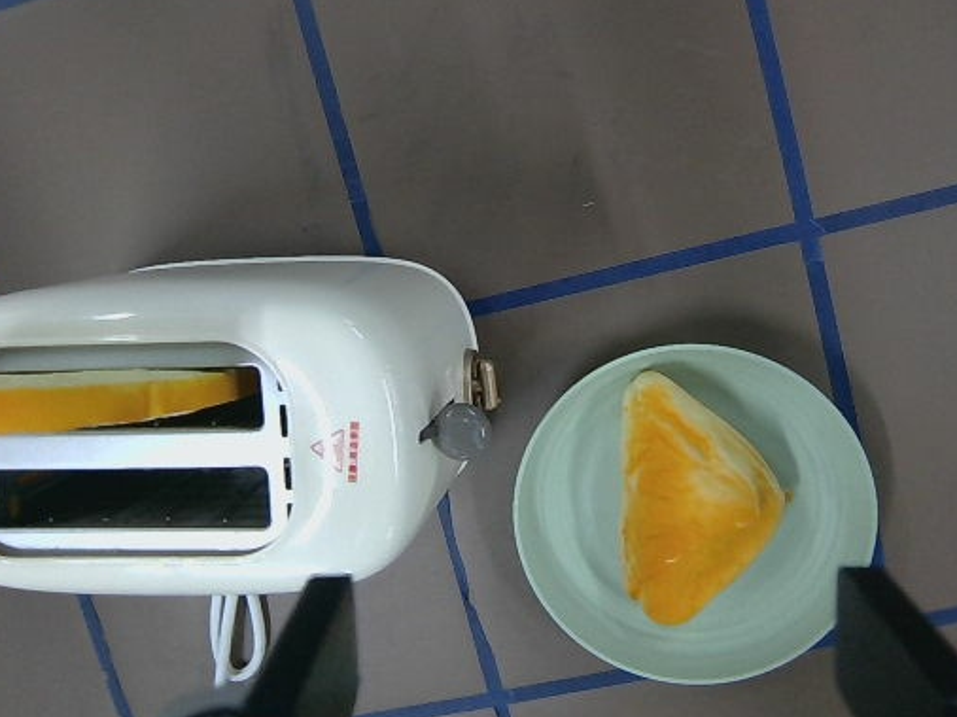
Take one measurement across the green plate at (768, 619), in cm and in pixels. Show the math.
Actual span ≈ 19.7 cm
Edges: (610, 660), (776, 363)
Span in pixels = √((776 - 610)² + (660 - 363)²) = 340 px
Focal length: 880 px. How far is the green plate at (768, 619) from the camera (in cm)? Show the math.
Distance = focal length × actual span / span in pixels = 880 × 19.7 / 340 = 51.0 cm
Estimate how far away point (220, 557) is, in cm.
36.4
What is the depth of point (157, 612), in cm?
56.0
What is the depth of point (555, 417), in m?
0.488
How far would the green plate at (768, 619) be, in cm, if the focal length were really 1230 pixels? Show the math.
Distance = focal length × actual span / span in pixels = 1230 × 19.7 / 340 = 71.3 cm
